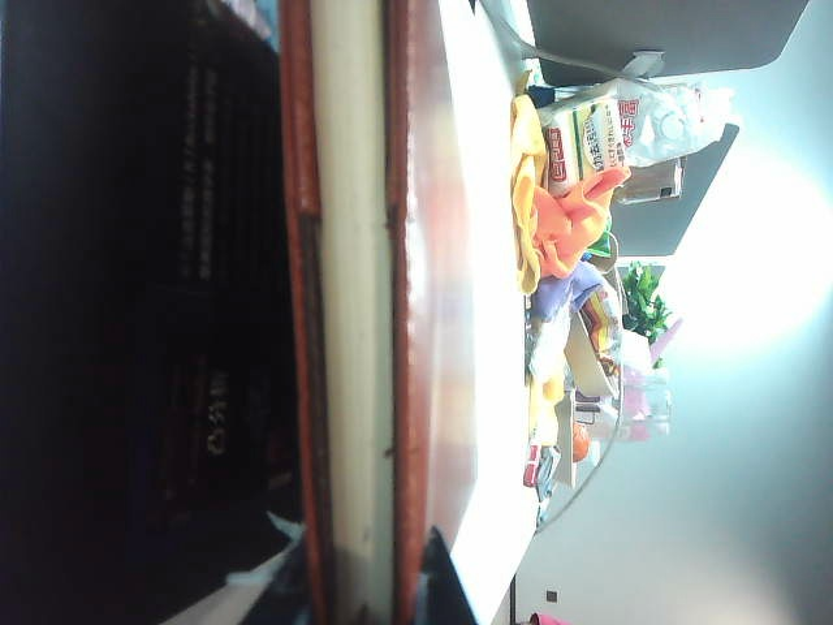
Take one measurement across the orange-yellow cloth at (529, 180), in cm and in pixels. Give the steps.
Real size ≈ 24.8 cm
Edge pixels: (529, 98), (529, 293)
Size in the image = 293 - 98 = 195 px
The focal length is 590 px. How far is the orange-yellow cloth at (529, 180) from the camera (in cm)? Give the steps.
Distance = focal length × real size / size in the image = 590 × 24.8 / 195 = 75.0 cm
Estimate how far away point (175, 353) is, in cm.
12.6
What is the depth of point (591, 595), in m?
4.493
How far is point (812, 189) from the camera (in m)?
4.190
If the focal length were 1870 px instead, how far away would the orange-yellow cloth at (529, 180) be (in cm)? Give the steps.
Distance = focal length × real size / size in the image = 1870 × 24.8 / 195 = 237.8 cm
